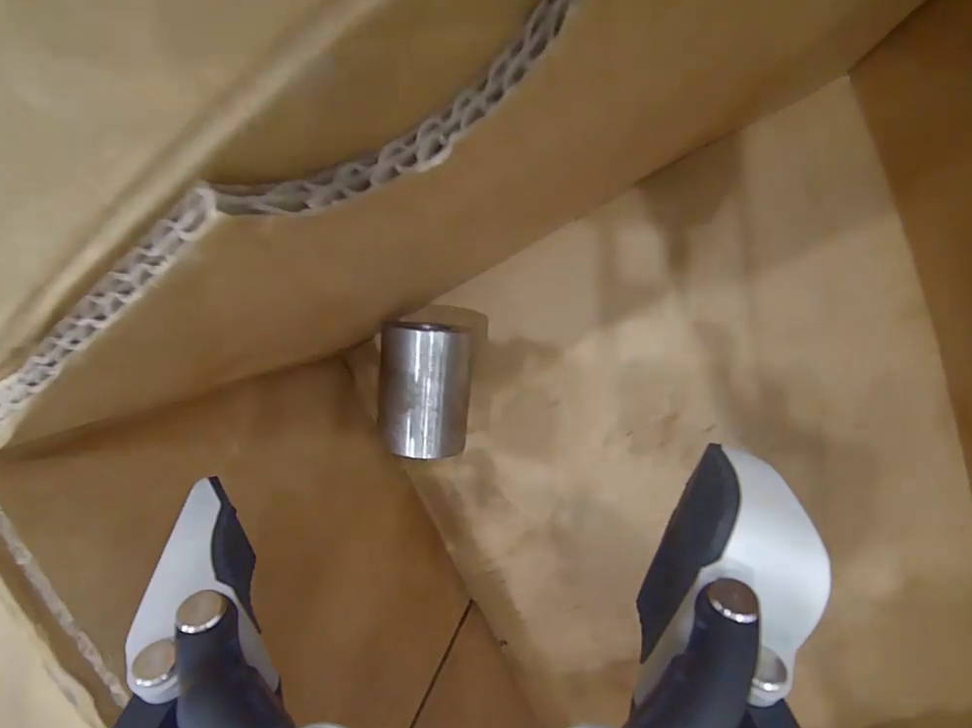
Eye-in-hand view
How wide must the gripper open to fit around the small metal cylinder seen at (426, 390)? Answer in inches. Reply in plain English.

The small metal cylinder seen at (426, 390) is approximately 1.5 inches in width.

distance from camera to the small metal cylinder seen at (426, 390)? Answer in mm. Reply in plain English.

The camera sees the small metal cylinder seen at (426, 390) at a depth of 195 millimetres.

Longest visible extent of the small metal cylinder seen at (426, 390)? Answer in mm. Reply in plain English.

Tip to tip, the small metal cylinder seen at (426, 390) measures about 57 millimetres.

